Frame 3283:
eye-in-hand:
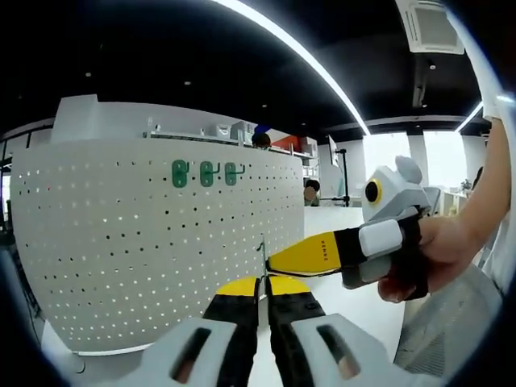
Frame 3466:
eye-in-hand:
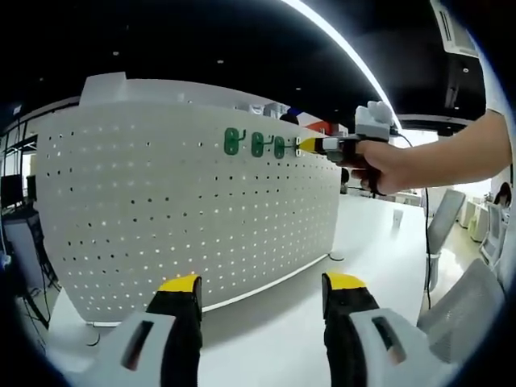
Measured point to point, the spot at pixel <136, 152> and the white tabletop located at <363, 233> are 85.7 centimeters apart.
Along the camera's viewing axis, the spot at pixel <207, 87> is 239.9 centimeters out.
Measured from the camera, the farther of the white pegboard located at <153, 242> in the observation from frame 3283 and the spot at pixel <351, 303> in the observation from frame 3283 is the spot at pixel <351, 303> in the observation from frame 3283.
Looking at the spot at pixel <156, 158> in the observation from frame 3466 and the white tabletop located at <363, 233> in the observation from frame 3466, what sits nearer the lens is the spot at pixel <156, 158> in the observation from frame 3466.
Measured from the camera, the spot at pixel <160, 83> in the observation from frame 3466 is 191.5 centimeters away.
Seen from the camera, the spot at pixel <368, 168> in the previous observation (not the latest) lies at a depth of 476.7 centimeters.
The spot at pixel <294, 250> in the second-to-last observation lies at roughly 10.7 centimeters from the camera.
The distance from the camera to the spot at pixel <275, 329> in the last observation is 23.8 centimeters.
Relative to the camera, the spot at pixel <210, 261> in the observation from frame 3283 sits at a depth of 29.1 centimeters.
